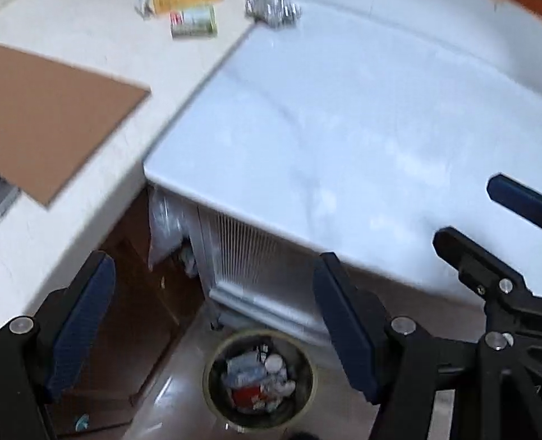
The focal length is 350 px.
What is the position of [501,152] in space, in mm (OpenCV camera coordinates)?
(297, -69, 359)

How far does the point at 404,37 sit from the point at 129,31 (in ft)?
1.355

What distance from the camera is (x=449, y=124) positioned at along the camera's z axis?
369 mm

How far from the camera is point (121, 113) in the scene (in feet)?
1.048

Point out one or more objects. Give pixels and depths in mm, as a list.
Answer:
- crumpled foil wad [272,6]: 409 mm
- round trash bin [260,378]: 775 mm
- small green pack [194,21]: 397 mm
- brown cardboard sheet [21,115]: 305 mm

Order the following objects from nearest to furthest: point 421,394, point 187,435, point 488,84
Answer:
point 421,394, point 488,84, point 187,435

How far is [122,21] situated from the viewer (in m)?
0.412

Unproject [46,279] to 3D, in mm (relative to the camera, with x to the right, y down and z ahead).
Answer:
(-181, 57, 239)

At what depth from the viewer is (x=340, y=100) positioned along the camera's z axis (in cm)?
36.7

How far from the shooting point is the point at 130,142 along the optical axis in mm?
310

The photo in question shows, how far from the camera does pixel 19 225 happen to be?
0.255 m

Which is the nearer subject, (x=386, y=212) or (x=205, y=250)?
(x=386, y=212)

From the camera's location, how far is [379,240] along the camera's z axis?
29.3 centimetres

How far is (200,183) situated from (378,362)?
251 mm

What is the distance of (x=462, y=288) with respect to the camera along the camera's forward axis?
275 millimetres

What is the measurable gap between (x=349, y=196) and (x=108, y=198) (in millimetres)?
218

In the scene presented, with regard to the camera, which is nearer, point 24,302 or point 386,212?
point 24,302

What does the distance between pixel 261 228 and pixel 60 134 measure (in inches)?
8.96
